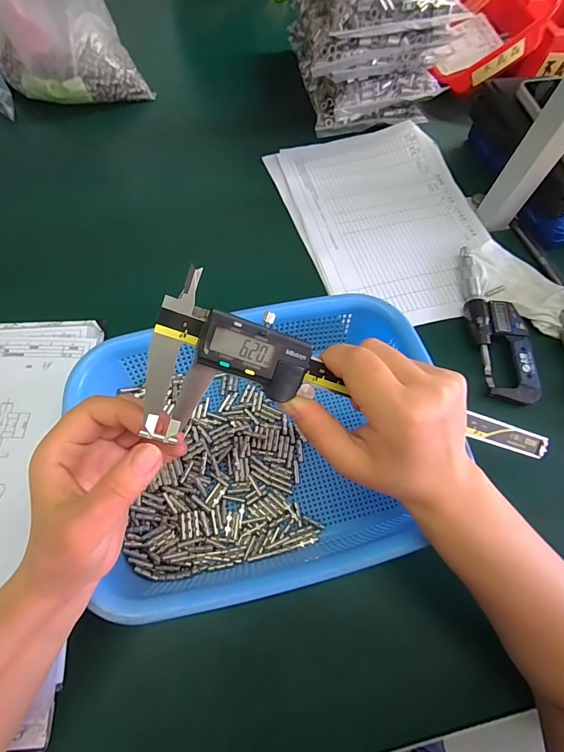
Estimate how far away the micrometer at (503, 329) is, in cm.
40.8
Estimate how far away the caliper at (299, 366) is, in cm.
23.2
